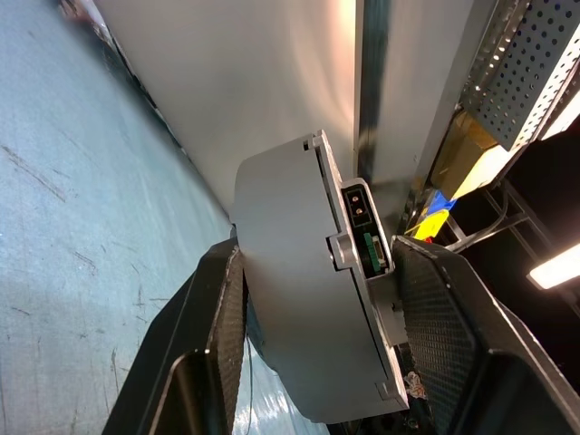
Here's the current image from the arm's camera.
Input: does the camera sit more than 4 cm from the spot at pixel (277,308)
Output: yep
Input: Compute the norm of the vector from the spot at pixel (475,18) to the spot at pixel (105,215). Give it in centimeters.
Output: 44.8
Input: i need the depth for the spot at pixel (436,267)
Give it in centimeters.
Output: 7.5
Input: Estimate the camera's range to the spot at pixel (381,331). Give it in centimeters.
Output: 9.3
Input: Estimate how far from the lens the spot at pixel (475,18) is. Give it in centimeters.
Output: 41.4
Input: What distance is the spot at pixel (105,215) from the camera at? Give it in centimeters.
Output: 26.5
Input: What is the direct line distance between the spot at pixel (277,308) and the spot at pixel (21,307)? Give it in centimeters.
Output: 12.9
